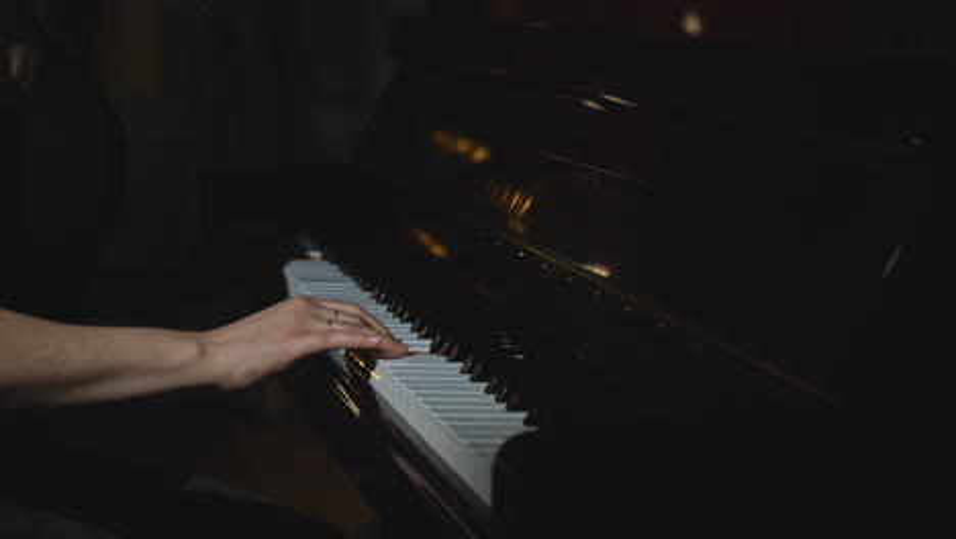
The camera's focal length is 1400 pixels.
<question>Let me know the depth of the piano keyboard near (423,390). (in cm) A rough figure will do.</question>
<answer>169</answer>
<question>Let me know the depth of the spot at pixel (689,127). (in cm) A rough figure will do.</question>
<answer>180</answer>
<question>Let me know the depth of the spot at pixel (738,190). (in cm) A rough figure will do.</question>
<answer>169</answer>
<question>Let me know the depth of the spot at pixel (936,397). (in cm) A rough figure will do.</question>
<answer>146</answer>
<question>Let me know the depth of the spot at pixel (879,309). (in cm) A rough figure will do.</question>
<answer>147</answer>
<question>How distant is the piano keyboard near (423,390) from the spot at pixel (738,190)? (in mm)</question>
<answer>450</answer>
